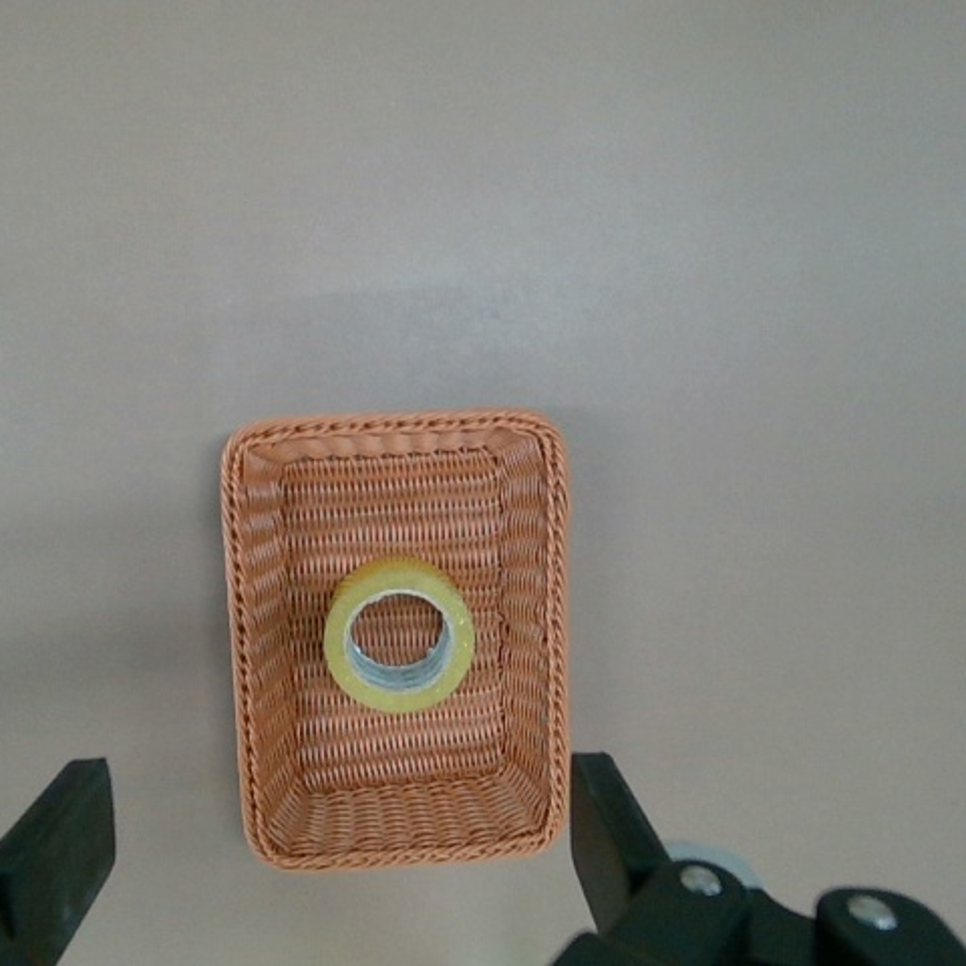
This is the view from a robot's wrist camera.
Q1. If each had a box made to fit it snugly and you swapped their boxes, which would rattle around loosely, the tape or the reddish-brown basket at column 351, row 785?
(A) the tape
(B) the reddish-brown basket
A1. (A)

Q2. Should the robot plan a narrower path for the reddish-brown basket at column 351, row 785 than for the tape?
(A) yes
(B) no
A2. (B)

